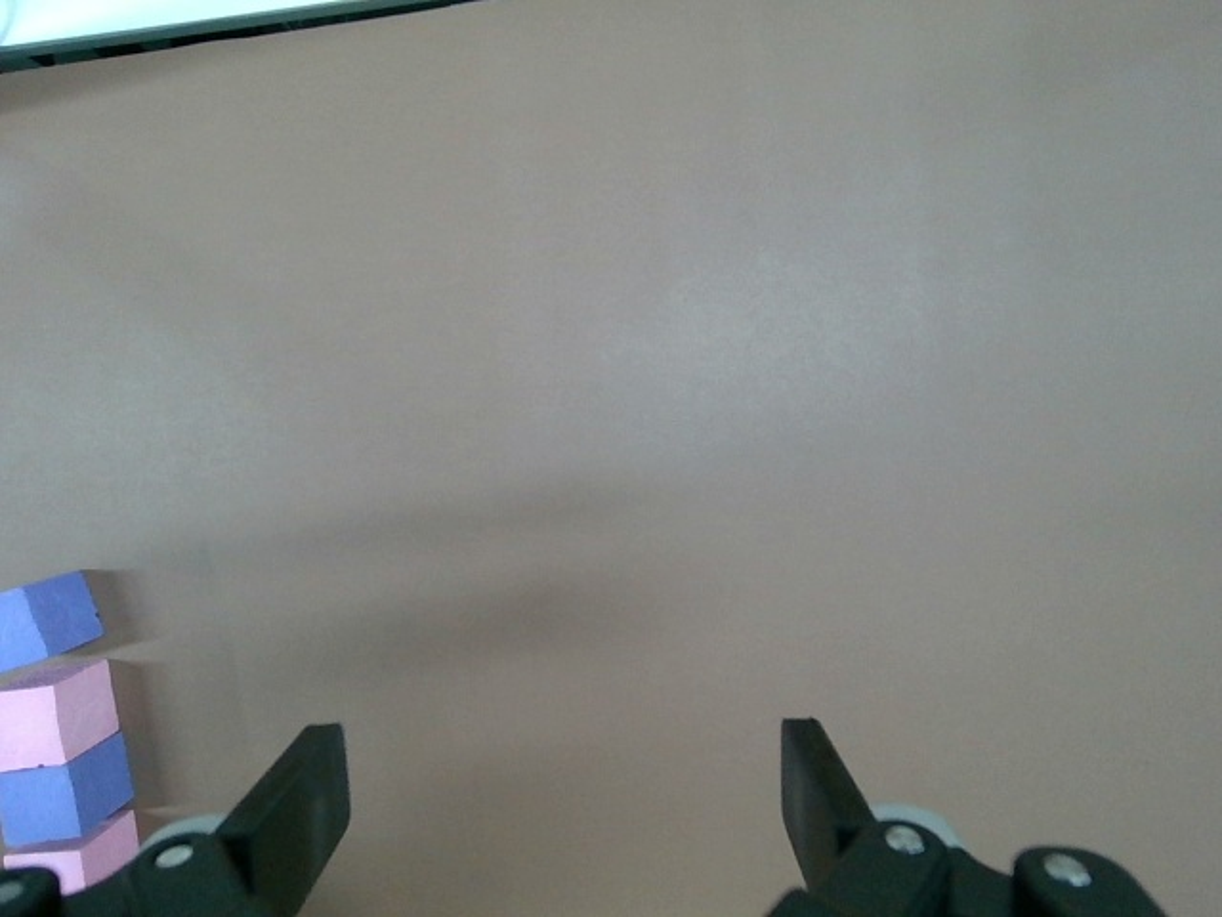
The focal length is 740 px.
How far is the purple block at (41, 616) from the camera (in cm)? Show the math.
Actual size: about 5.5 cm
Edge pixels: (32, 585), (53, 655)
Size in pixels = sqrt((53 - 32)^2 + (655 - 585)^2) = 73 px
Depth = focal length * actual size / size in pixels = 740 * 5.5 / 73 = 55.8 cm
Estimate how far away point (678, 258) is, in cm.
57.2
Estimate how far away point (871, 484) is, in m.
0.580
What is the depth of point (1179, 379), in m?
0.563
